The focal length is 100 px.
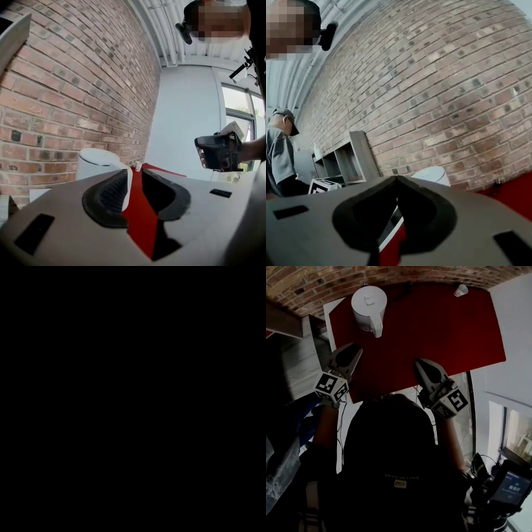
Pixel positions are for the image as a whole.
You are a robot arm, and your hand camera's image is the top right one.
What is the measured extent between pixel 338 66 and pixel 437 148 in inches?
47.34

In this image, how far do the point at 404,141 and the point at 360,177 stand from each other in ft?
1.452

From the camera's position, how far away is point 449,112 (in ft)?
1.544

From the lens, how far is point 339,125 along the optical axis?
2.955ft

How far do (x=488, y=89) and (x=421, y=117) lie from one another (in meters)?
0.370

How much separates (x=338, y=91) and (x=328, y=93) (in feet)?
0.767

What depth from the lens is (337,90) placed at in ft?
2.894

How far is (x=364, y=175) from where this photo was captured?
0.595m

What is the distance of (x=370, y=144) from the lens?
72.6 cm

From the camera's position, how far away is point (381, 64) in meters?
0.620

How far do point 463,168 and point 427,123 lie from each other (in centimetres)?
30.2

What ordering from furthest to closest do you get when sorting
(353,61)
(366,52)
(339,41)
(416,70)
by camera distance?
(339,41), (353,61), (366,52), (416,70)

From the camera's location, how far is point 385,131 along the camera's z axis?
0.656 m

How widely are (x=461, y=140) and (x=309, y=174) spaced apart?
6.041 feet

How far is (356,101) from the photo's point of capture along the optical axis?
2.478ft

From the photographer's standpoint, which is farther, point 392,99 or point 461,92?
point 392,99

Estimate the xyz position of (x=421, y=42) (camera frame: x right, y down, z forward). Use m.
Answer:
(0.135, -0.540, 0.478)

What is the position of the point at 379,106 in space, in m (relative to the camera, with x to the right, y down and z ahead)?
(-0.128, -0.177, 0.657)

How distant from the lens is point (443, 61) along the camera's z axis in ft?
1.454

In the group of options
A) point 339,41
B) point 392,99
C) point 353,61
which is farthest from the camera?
point 339,41

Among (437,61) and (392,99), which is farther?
(392,99)

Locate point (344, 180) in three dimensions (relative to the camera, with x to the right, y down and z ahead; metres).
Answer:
(-0.417, 0.367, 0.700)

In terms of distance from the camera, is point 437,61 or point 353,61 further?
point 353,61
